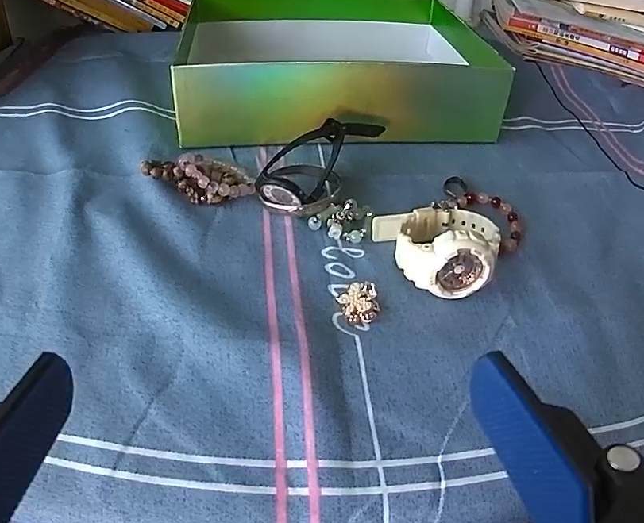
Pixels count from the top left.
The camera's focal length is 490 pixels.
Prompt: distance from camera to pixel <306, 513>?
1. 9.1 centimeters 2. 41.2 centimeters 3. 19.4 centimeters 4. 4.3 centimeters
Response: 3.

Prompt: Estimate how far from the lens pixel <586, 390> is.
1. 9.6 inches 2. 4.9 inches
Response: 1.

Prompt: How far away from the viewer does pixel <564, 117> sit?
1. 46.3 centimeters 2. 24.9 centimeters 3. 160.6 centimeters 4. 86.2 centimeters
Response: 1.

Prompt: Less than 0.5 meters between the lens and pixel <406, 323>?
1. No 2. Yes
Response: 2.

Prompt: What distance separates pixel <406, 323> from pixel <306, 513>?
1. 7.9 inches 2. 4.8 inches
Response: 2.

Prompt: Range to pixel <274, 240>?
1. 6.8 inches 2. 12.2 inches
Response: 2.

